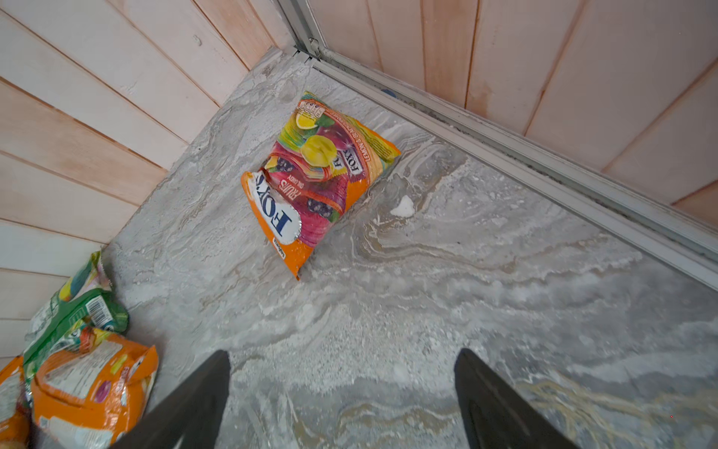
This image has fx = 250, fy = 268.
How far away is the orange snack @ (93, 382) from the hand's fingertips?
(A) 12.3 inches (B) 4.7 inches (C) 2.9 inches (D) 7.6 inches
(A) 12.3 inches
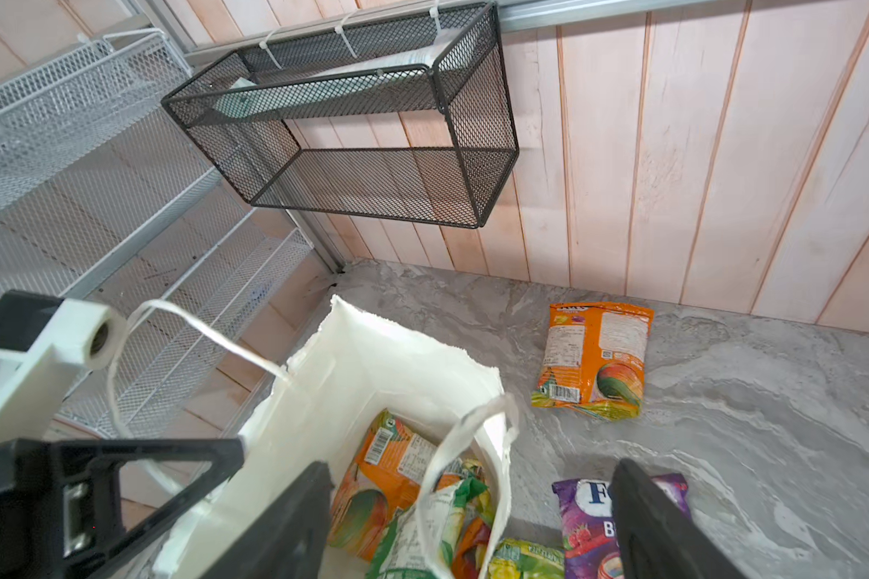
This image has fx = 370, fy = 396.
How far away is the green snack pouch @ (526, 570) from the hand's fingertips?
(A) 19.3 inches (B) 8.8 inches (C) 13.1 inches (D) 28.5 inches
(C) 13.1 inches
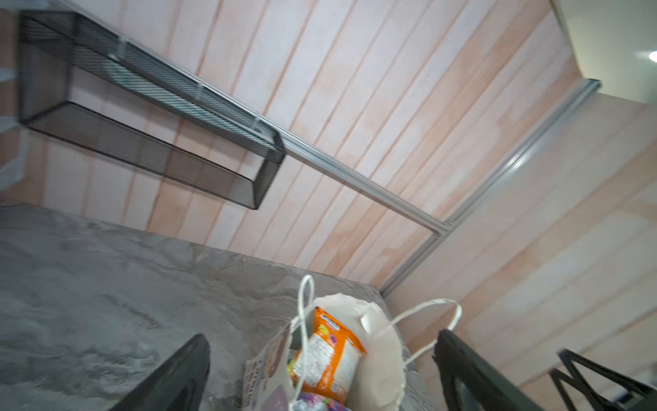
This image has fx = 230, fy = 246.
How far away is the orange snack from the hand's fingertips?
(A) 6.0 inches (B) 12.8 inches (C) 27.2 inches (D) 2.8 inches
(B) 12.8 inches
